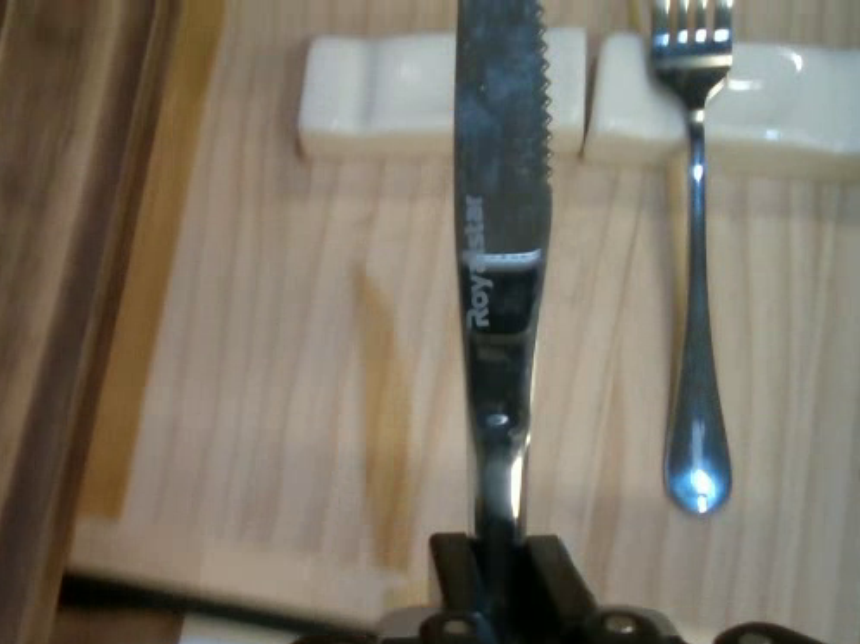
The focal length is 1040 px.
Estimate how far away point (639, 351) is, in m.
0.37
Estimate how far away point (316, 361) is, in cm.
39.5
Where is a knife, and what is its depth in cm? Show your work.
Pixel: (501, 128)
Edge pixels: (461, 306), (537, 306)
Span in the image = 537 - 461 = 76 px
Real span ~ 1.2 cm
Distance from the camera = focal length * real span / span in the image = 1040 * 1.2 / 76 = 16.4 cm
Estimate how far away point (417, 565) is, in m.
0.38
